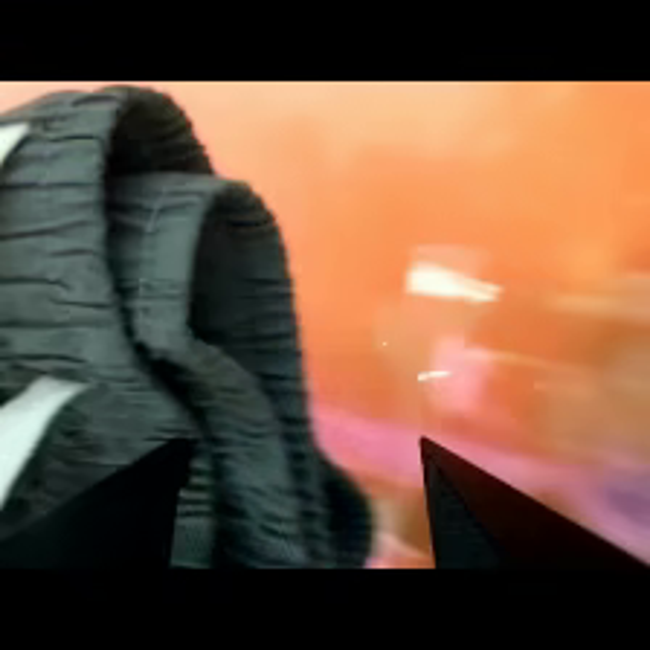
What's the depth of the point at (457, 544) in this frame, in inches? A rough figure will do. 5 inches
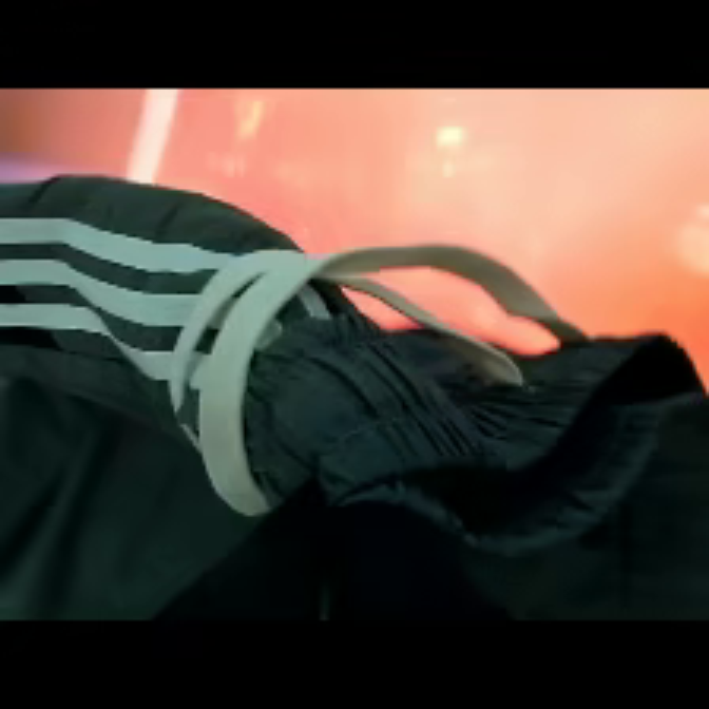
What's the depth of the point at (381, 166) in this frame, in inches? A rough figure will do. 14 inches
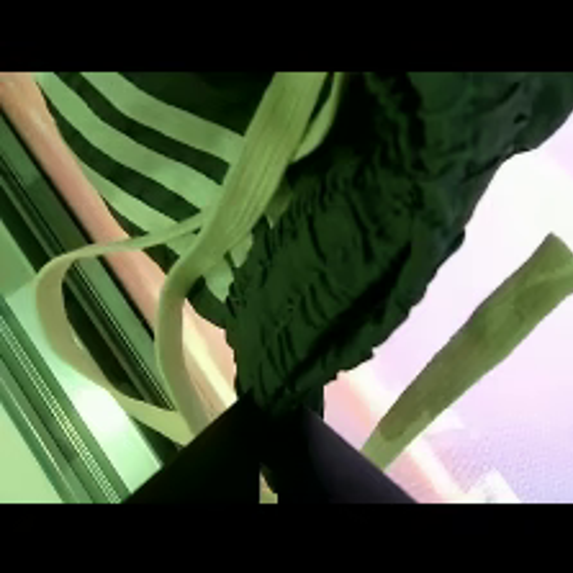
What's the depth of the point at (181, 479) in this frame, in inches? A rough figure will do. 4 inches
